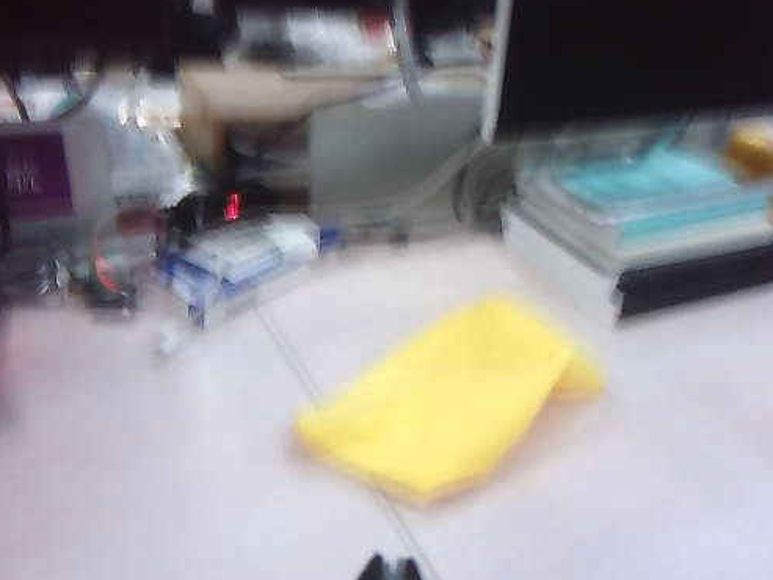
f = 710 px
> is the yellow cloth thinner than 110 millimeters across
no
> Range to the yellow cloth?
512 millimeters
